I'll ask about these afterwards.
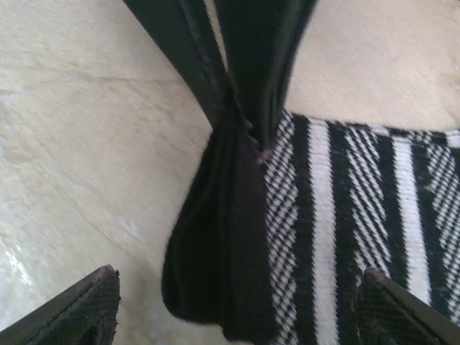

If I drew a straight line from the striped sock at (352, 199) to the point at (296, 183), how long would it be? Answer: about 24 mm
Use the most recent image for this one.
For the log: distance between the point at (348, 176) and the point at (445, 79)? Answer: about 98 mm
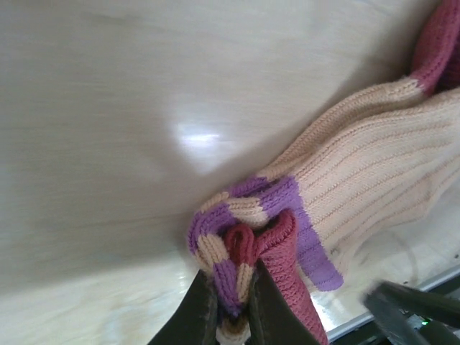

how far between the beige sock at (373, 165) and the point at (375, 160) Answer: about 2 mm
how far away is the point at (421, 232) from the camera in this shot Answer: about 184 mm
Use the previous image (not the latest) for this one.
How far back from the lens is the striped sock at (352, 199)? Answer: about 134 mm
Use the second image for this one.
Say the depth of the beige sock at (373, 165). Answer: about 103 mm
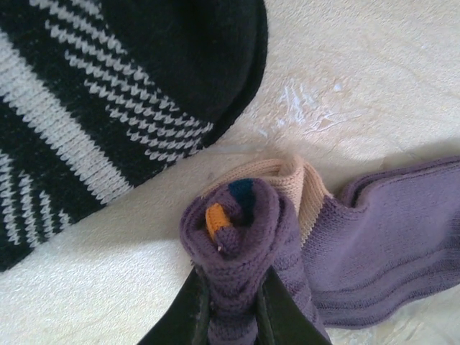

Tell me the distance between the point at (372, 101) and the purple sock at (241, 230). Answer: about 80 mm
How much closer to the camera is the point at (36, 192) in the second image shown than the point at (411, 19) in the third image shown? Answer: 44 mm
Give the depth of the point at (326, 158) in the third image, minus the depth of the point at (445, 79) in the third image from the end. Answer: -65 mm
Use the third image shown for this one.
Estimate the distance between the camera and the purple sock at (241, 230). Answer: about 82 mm
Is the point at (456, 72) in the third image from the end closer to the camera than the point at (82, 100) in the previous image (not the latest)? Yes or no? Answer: no
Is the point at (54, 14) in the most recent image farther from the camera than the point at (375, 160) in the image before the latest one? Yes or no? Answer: no
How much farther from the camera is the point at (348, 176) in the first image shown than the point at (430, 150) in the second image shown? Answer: 26 mm
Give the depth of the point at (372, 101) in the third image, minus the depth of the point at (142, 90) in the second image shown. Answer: 53 mm
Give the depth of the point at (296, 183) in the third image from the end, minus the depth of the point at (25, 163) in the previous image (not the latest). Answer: 69 mm
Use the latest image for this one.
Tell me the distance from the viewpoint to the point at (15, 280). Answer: about 94 mm
